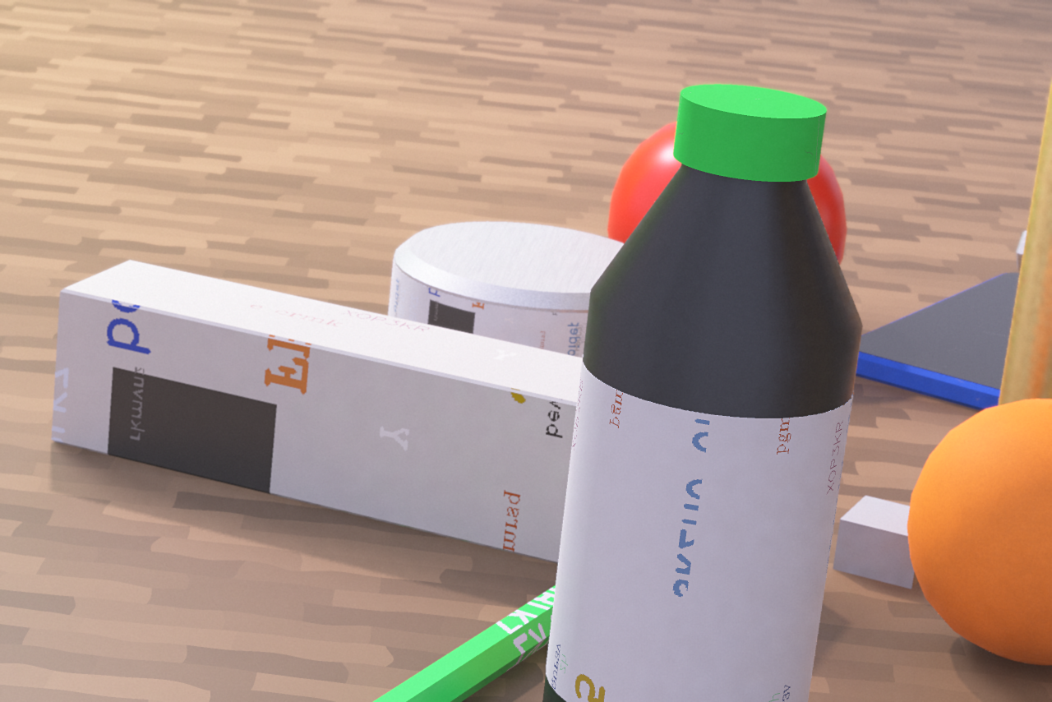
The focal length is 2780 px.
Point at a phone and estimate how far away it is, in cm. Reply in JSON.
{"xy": [947, 346], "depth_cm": 90.2}
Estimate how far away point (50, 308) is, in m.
0.87
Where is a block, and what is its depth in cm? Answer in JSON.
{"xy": [875, 542], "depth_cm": 71.6}
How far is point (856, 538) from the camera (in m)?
0.72
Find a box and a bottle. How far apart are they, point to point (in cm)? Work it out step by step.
Box: at (320, 404), depth ≈ 71.9 cm
Bottle: at (709, 424), depth ≈ 55.7 cm
Offset in the image plane ≈ 9.0 cm
Depth offset = 71.9 − 55.7 = 16.2 cm
Straight-line distance = √(offset in the image plane² + depth offset²) = √(9.0² + 16.2²) = 18.5 cm
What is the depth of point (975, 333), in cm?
92.0
